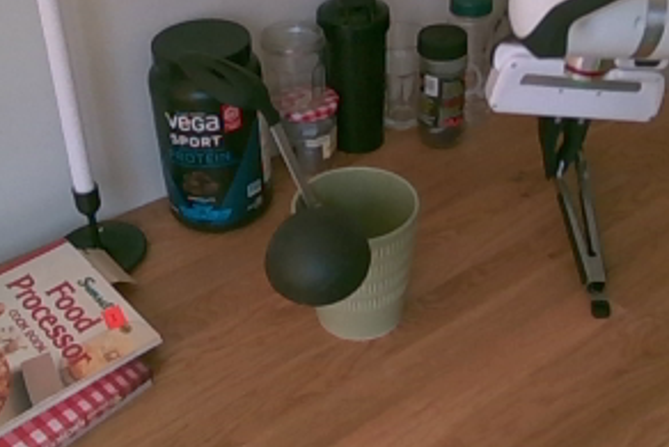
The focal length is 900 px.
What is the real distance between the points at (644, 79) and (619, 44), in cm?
17.7
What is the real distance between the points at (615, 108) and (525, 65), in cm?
12.4
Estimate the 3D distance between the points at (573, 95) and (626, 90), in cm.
6.0
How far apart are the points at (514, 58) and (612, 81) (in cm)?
11.8
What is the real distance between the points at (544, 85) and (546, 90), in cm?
0.6
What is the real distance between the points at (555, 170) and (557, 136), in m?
0.058
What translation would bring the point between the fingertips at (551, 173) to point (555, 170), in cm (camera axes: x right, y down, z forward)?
0.4, -0.3, -0.6
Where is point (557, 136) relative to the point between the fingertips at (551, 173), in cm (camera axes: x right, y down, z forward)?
-0.1, -4.6, -4.5
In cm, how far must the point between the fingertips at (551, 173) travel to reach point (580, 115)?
10.0
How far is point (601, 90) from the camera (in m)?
1.015
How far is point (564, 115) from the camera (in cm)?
103.3
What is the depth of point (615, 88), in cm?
101.6
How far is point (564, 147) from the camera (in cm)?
106.6
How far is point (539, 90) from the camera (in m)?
1.011
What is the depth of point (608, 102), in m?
1.023
